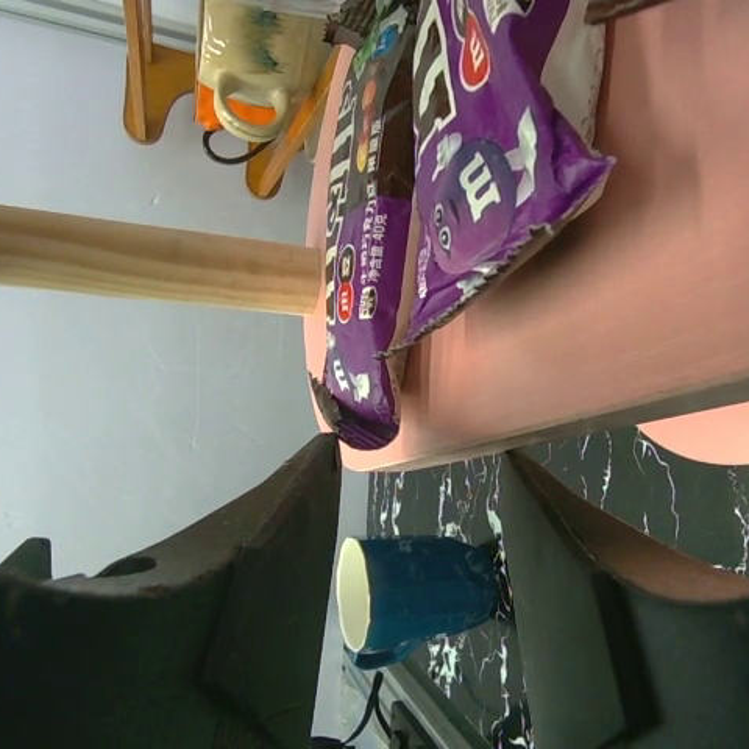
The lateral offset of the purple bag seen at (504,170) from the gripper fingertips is 1.5 cm right.
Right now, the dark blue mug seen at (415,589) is 32.0 cm from the gripper tips.
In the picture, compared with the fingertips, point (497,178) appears higher.
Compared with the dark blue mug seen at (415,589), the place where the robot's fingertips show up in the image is higher.
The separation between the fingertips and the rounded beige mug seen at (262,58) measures 37.9 cm.
